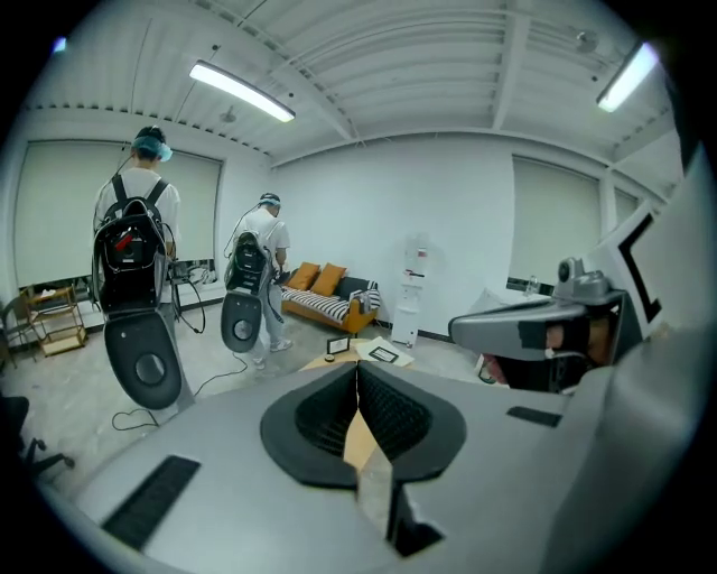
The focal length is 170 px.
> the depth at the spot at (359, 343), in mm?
about 1020 mm
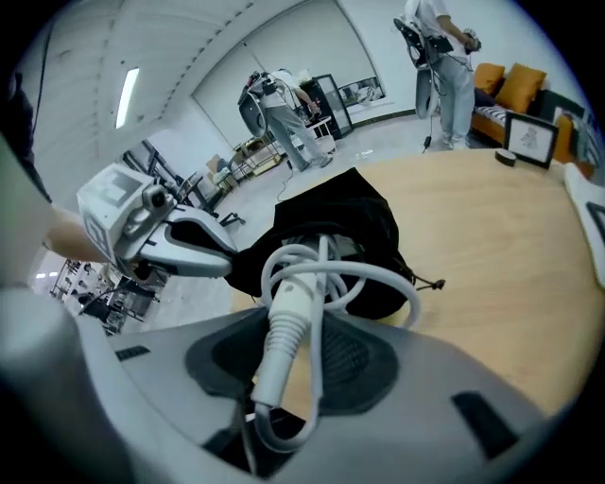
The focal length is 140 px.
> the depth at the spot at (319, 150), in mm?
about 1570 mm
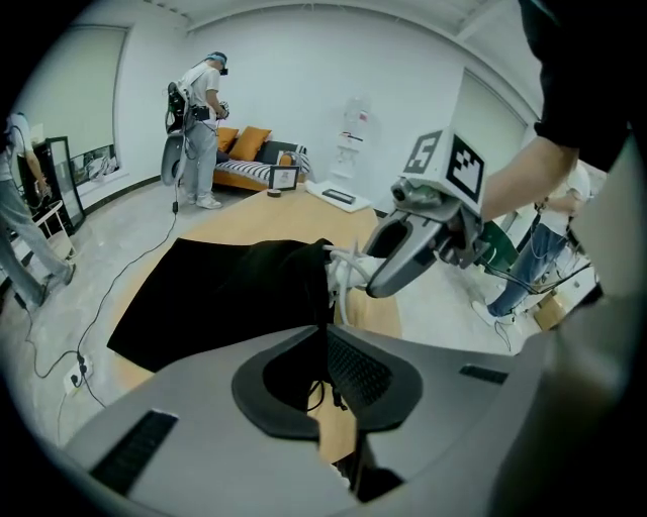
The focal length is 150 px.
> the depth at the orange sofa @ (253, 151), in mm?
about 1485 mm
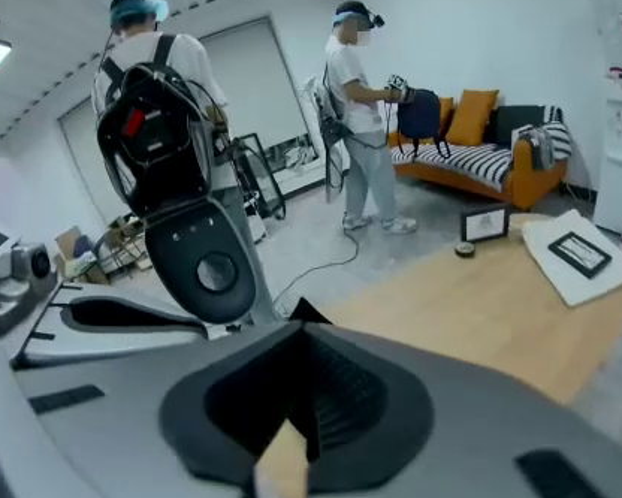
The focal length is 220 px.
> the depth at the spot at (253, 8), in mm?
about 1795 mm
